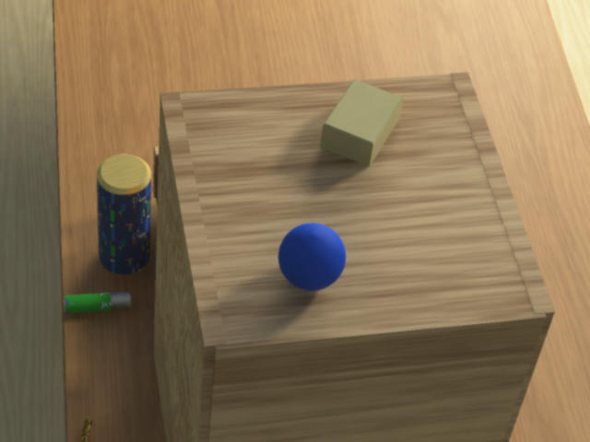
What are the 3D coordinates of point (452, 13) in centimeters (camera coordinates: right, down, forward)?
(19.4, -25.7, 187.0)

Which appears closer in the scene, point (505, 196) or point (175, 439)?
point (505, 196)

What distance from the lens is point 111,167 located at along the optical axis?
147.6 centimetres

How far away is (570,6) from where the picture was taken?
2.83 meters

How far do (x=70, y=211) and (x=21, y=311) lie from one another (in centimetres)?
69.7

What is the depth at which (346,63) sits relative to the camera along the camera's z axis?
1.79 metres

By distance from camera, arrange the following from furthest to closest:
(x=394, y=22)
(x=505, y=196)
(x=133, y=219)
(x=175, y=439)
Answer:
(x=394, y=22) > (x=133, y=219) > (x=175, y=439) > (x=505, y=196)

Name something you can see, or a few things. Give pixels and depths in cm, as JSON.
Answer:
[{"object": "block", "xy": [360, 122], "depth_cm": 118.2}, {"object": "ball", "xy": [312, 256], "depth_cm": 106.8}]

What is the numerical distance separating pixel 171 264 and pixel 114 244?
0.938 ft

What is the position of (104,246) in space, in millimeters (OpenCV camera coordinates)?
(-193, 26, 1531)

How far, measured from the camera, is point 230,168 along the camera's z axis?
1176mm

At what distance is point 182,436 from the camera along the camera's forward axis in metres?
1.28

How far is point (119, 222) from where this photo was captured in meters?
1.49

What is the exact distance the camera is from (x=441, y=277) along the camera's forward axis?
1123 millimetres

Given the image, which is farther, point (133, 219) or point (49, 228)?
point (49, 228)

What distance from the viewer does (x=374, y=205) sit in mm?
1163

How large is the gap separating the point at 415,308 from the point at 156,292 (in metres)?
0.38
